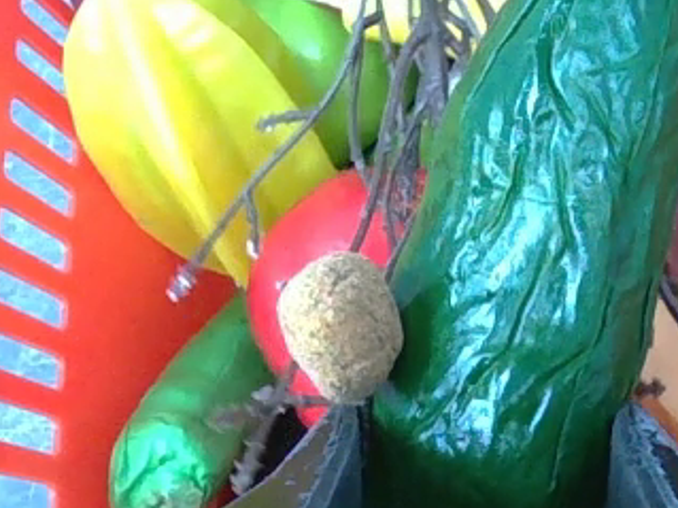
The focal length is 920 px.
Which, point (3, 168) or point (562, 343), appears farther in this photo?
point (3, 168)

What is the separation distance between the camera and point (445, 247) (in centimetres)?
12.7

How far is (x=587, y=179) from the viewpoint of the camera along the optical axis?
0.120 metres

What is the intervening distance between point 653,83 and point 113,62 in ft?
0.485

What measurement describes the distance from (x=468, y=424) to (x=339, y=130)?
14.7cm

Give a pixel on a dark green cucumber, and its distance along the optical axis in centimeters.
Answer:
(543, 294), 12.1 centimeters

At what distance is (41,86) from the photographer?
25.3cm

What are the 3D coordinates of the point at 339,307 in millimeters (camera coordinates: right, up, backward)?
(1, -7, -117)

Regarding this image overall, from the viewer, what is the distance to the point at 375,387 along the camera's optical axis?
0.127 metres

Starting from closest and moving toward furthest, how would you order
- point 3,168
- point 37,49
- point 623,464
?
1. point 623,464
2. point 3,168
3. point 37,49

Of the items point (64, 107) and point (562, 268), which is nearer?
point (562, 268)

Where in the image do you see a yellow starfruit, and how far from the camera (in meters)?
[168, 92], 0.230 meters

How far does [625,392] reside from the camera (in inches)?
5.01

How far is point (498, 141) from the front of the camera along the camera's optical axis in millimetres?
124

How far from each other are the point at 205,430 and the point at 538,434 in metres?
0.119

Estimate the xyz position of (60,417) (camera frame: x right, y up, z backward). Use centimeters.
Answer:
(-6.3, -3.8, -22.4)

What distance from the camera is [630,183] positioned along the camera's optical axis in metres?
0.120

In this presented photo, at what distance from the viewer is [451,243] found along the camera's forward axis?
0.414ft

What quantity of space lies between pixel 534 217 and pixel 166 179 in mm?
139
